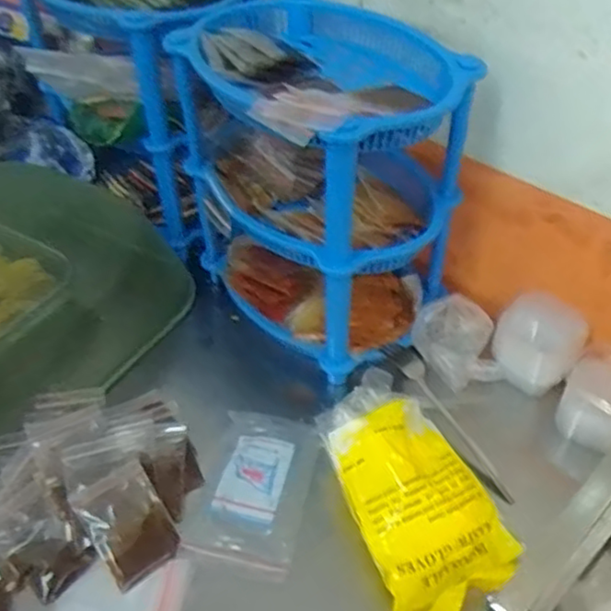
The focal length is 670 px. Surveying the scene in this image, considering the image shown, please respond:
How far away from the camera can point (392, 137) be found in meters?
0.535

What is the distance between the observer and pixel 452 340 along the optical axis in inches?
27.99

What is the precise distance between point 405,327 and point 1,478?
0.434m

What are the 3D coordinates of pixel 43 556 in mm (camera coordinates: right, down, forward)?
(-227, 217, 584)

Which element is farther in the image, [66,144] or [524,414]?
[66,144]

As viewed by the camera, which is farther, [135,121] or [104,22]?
[135,121]

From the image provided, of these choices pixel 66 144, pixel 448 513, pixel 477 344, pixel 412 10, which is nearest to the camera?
pixel 448 513

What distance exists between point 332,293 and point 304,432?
0.142m

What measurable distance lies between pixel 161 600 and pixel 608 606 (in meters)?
0.372

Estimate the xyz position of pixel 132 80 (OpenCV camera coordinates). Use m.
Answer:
(-0.192, -0.250, 0.734)

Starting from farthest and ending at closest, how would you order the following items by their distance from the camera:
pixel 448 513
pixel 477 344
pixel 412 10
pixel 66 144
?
pixel 66 144, pixel 477 344, pixel 412 10, pixel 448 513

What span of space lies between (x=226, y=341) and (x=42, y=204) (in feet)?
0.952

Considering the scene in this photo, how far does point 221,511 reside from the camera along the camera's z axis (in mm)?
615

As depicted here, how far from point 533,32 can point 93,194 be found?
21.58 inches

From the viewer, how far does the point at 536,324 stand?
71.5 cm

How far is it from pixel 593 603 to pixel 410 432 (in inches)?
7.90

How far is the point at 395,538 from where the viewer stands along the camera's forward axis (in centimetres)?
56.0

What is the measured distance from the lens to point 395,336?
744 mm

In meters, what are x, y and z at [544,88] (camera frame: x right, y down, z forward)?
(0.210, -0.190, 0.580)

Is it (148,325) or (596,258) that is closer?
(596,258)

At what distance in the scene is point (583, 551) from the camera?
514 millimetres

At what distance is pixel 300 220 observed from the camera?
658 millimetres

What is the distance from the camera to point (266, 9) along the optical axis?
0.681 metres
